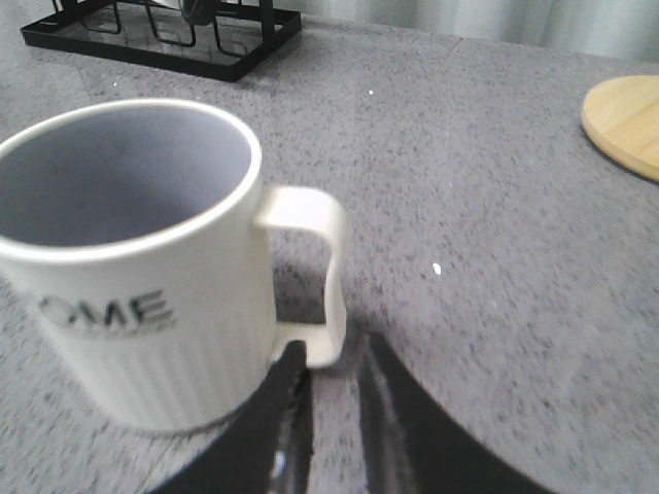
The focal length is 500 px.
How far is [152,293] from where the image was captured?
0.405ft

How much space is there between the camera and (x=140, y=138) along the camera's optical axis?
16.7 cm

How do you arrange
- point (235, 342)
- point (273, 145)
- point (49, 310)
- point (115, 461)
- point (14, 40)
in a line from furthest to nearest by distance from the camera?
point (14, 40), point (273, 145), point (115, 461), point (235, 342), point (49, 310)

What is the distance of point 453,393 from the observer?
189 mm

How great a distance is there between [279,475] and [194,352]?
0.090 m

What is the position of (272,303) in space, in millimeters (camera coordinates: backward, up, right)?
(-159, -21, -19)

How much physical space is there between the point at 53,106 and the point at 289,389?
14.56 inches

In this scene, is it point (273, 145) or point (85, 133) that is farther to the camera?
point (273, 145)

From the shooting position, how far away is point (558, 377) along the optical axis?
0.194 metres

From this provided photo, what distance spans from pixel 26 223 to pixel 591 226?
0.814 feet

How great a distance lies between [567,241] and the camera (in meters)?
0.252

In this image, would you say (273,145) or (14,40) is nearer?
(273,145)

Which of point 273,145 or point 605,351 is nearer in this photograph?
point 605,351

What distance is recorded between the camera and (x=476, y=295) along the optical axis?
0.742 feet

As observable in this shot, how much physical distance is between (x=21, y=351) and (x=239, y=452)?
180 mm

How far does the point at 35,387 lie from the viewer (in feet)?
0.643

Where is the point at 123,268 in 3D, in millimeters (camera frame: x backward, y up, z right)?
(-114, -7, -47)

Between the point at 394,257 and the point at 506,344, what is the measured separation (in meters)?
0.065

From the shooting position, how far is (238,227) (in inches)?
4.87

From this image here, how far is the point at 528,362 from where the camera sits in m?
0.199

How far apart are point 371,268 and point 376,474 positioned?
14.9cm

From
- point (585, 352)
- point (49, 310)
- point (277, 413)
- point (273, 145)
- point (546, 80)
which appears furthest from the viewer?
point (546, 80)

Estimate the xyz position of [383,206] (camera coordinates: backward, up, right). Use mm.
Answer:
(-277, 17, 27)
